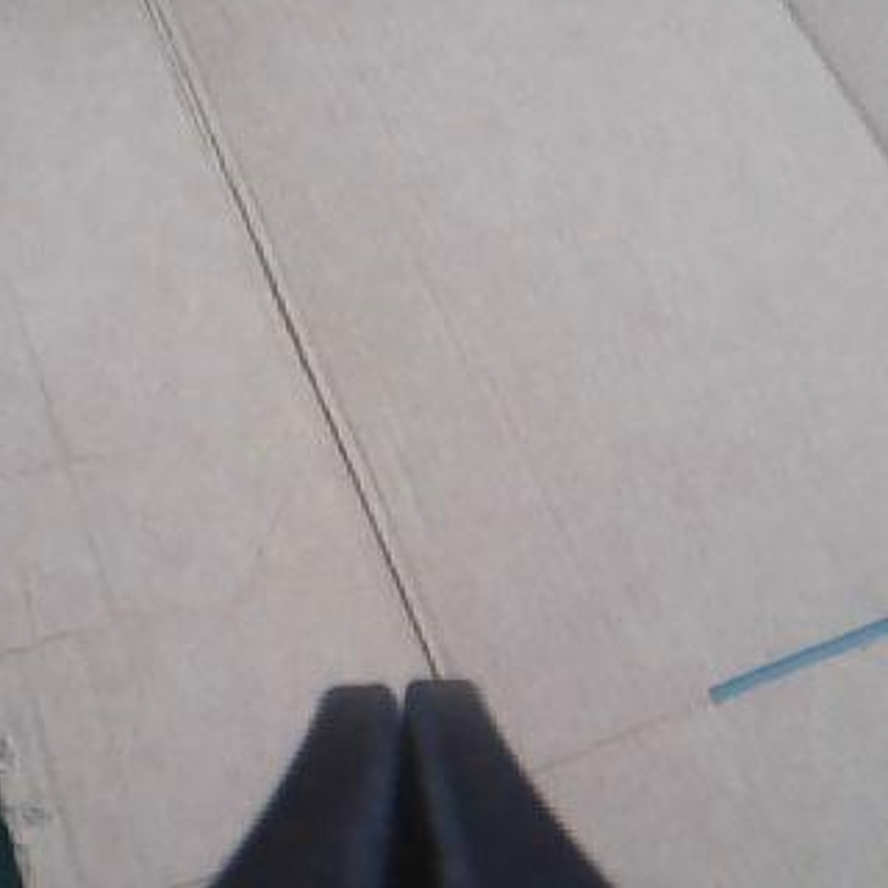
Is the gripper currently to the right of the board located at [622, 323], so that it must move left?
nope
How far does the hand need to go straight ahead to be even with the board located at [622, 323]? [inches] Reply in plain English.
I'd say 9.5 inches.
